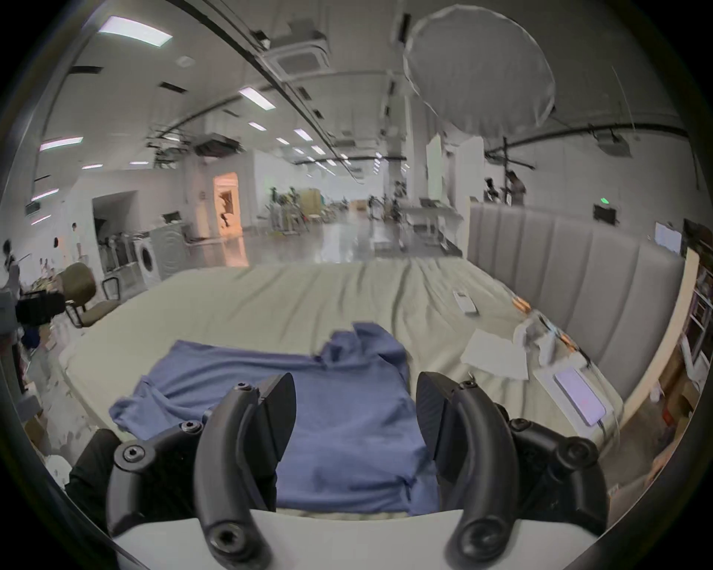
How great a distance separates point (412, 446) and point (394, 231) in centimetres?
530.3

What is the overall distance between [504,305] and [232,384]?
0.853 meters

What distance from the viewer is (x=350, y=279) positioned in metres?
0.909

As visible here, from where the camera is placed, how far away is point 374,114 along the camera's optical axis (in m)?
6.182

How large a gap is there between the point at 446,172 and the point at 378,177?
4.104 m

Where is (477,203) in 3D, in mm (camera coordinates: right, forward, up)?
(646, 958, 438)

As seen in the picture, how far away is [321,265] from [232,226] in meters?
7.181

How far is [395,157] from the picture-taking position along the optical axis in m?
6.708

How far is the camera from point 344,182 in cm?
718.5

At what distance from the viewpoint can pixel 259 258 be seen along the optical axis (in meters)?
3.483

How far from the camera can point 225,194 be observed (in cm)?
615.9

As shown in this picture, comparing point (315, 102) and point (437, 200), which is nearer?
point (437, 200)

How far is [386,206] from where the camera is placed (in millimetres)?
7042

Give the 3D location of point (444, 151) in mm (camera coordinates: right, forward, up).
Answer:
(1775, 3466, 2699)

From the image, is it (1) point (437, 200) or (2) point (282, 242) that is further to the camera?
(2) point (282, 242)

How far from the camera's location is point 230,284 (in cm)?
90.7

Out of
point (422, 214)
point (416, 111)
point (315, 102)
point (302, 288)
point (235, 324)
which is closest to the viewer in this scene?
point (235, 324)

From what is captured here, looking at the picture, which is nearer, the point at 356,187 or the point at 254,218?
the point at 254,218

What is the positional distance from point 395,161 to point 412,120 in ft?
6.725

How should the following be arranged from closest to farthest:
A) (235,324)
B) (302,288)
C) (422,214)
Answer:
(235,324), (302,288), (422,214)

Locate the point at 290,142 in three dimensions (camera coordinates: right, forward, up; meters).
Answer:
(-2.434, 6.314, 5.204)

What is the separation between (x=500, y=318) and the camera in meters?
0.564

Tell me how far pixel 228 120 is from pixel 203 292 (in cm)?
813.8
